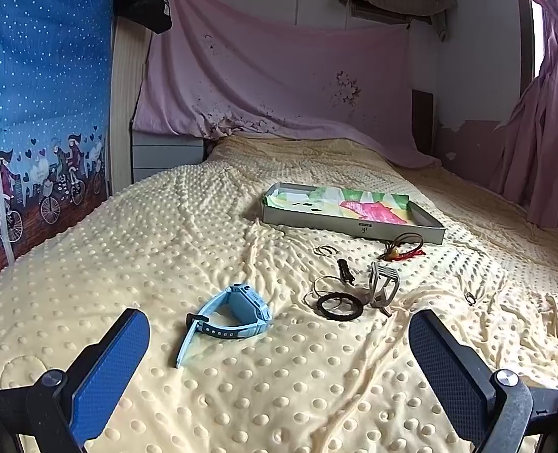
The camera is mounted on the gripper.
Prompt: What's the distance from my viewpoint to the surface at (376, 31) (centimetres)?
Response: 176.8 centimetres

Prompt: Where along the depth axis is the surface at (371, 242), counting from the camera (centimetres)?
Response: 53.6 centimetres

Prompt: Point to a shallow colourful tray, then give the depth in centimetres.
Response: (352, 224), 53.8 centimetres

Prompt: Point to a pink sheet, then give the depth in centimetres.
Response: (274, 77), 180.7 centimetres

